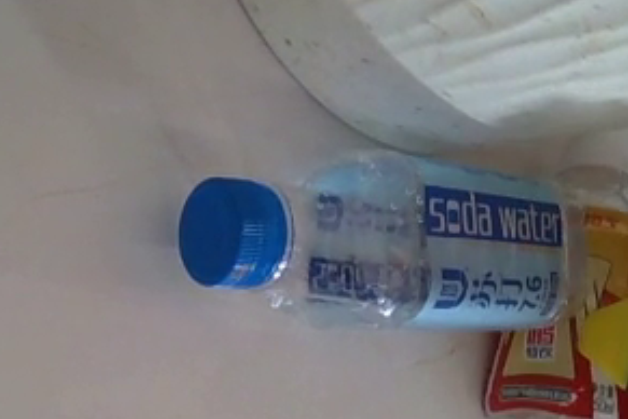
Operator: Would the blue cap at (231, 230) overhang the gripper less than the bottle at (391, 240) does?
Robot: yes
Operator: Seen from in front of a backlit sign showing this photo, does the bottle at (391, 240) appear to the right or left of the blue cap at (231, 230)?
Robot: right
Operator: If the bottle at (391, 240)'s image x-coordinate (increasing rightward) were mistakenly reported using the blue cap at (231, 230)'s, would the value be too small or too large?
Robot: too small
